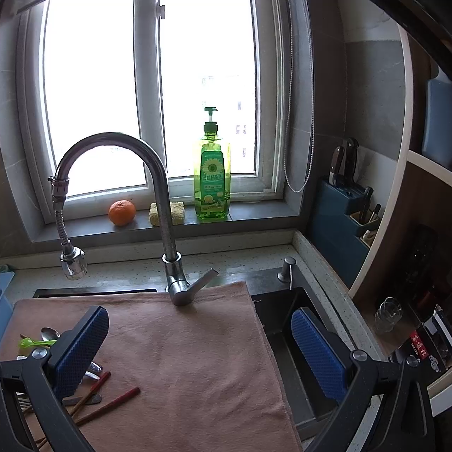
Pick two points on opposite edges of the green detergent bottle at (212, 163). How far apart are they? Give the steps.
True size ≈ 8.5 cm
Endpoints: (194, 163), (230, 163)
Size in the image = 230 - 194 = 36 px
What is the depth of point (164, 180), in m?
0.321
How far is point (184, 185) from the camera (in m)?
0.647
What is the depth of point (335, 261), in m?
0.466
